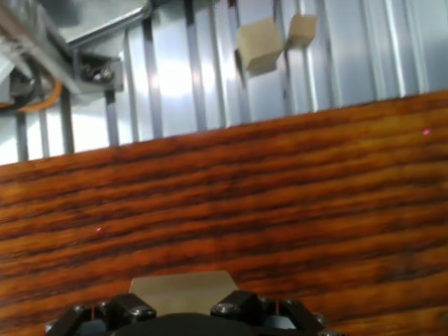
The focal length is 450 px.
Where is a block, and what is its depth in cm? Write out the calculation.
Pixel: (260, 41)
Edges: (253, 23), (268, 70)
Size in the image = √((268 − 253)² + (70 − 23)²) = 49 px
Actual size ≈ 4.3 cm
Distance from the camera = focal length × actual size / size in the image = 450 × 4.3 / 49 = 39.5 cm
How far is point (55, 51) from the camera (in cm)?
31.4
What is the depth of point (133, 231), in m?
0.392
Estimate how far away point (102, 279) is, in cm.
38.8
